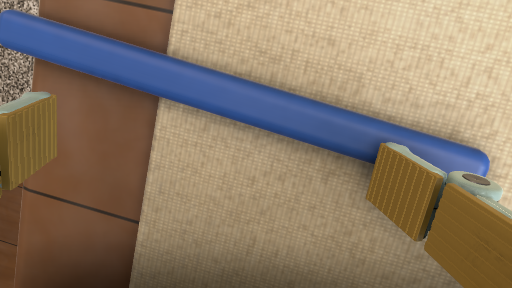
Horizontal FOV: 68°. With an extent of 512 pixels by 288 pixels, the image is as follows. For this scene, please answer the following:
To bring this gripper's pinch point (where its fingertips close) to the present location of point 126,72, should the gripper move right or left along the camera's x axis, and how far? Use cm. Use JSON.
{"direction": "left", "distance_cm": 6.3}

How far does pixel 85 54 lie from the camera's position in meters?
0.225

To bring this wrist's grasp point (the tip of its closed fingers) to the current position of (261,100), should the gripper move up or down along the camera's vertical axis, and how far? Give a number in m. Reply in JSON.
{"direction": "up", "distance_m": 0.026}

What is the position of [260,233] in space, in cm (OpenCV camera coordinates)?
(0.3, 5.6, 23.6)

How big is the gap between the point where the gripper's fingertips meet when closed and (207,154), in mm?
39

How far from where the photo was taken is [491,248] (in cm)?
13.1

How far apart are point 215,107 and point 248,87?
0.022 m

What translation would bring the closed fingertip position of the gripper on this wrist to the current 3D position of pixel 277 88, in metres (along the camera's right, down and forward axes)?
(0.025, -0.033, 0.015)

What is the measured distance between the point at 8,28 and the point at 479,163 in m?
0.279

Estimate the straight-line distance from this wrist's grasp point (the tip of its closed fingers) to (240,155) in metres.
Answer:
0.031

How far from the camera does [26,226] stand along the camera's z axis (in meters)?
0.278

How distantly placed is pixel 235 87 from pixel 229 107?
12 mm

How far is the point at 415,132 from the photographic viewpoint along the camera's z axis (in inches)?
7.90

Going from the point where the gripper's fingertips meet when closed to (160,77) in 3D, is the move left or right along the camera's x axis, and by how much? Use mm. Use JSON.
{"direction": "left", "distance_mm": 42}

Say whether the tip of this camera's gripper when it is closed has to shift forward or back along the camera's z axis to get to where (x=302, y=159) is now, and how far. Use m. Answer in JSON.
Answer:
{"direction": "forward", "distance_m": 0.024}

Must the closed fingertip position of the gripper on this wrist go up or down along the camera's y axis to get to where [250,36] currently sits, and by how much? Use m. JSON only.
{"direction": "up", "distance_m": 0.064}

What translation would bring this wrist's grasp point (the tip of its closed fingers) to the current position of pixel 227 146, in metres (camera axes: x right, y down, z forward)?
(-0.005, -0.001, 0.031)

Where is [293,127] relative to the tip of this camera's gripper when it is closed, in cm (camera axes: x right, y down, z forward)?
(3.3, -1.1, 0.9)

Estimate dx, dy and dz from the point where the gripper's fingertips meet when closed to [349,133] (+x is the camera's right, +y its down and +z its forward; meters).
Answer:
(0.063, -0.008, 0.004)

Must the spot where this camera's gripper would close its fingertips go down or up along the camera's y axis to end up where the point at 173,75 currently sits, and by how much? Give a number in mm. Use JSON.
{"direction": "up", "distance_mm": 41}
